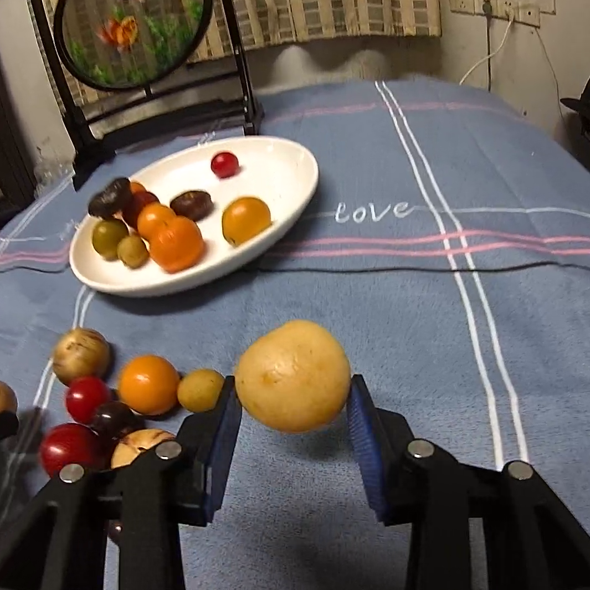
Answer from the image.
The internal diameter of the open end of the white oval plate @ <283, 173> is 24 cm.
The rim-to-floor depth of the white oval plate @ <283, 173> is 3 cm.
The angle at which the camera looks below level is 46 degrees.
